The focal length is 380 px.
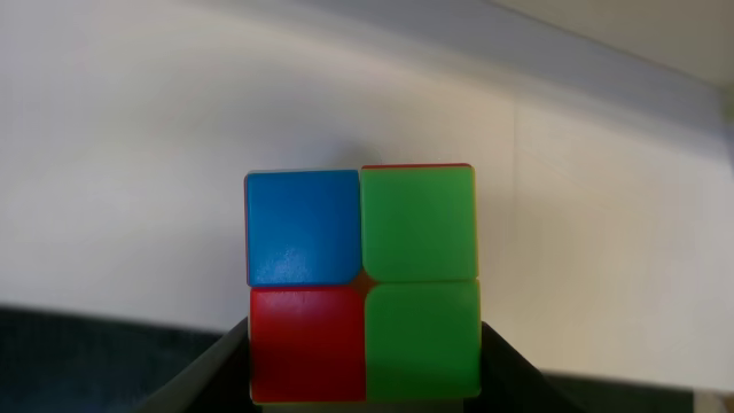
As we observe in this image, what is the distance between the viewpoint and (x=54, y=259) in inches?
5.19

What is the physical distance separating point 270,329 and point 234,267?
0.254 feet

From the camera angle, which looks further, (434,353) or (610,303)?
(610,303)

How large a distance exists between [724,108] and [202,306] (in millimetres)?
360

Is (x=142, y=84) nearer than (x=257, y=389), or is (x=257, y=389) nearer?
(x=257, y=389)

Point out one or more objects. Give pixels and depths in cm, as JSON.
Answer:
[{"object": "small colour cube", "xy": [361, 281], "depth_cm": 7.7}]

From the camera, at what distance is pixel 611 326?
0.192 metres

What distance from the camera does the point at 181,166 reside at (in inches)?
5.99

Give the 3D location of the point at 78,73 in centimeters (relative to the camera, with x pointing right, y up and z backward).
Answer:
(-11.6, 5.5, -15.0)

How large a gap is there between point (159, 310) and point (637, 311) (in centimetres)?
23.0

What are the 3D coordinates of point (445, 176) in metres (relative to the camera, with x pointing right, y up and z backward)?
(0.017, 0.007, -0.078)

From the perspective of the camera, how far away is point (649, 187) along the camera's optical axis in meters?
0.228

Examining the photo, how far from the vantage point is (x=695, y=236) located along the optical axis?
0.228 metres

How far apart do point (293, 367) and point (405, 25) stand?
187 mm

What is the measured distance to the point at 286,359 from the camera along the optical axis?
0.076 m

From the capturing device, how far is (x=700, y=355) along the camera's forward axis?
204 mm

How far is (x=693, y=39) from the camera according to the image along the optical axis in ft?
0.745

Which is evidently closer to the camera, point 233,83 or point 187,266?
point 187,266
